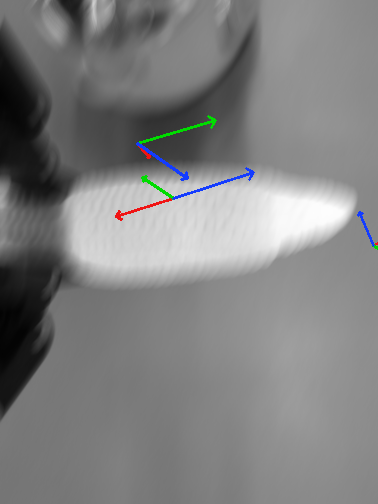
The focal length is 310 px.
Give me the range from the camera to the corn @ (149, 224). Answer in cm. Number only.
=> 12
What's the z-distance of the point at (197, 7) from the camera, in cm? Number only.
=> 28
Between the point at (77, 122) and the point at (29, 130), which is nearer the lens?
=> point at (29, 130)
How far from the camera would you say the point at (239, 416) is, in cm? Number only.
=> 38
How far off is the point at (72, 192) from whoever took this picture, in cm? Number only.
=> 13
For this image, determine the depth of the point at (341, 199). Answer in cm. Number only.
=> 12
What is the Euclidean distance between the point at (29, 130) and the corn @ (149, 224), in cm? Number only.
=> 6
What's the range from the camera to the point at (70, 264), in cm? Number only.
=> 13
